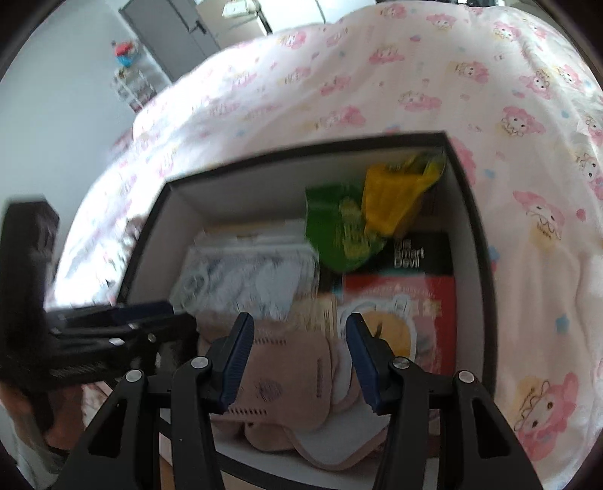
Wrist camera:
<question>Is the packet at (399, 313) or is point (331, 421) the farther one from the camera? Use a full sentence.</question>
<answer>Of the packet at (399, 313) and point (331, 421), the one sitting further away is the packet at (399, 313).</answer>
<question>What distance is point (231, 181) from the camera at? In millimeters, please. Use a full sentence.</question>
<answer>The distance from the camera to point (231, 181) is 225 mm.</answer>
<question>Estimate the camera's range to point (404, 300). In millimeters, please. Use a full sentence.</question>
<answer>The distance between the lens and point (404, 300) is 158 mm.</answer>
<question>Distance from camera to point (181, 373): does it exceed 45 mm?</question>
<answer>yes</answer>
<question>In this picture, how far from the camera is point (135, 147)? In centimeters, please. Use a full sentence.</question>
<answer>Measured from the camera, point (135, 147) is 59.2 cm away.</answer>
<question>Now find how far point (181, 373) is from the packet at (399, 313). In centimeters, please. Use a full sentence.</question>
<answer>The actual distance between the packet at (399, 313) and point (181, 373) is close to 14.1 cm.</answer>
